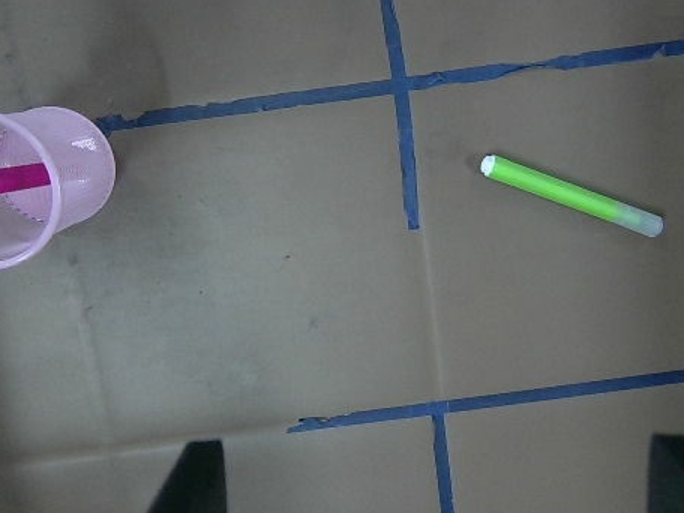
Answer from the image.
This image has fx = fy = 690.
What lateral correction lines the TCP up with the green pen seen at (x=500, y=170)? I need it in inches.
2.7 inches to the right
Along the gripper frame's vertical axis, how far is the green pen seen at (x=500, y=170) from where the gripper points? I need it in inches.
2.0 inches up
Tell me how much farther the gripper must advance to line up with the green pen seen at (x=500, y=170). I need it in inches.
about 12.6 inches
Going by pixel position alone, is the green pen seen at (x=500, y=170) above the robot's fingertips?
yes
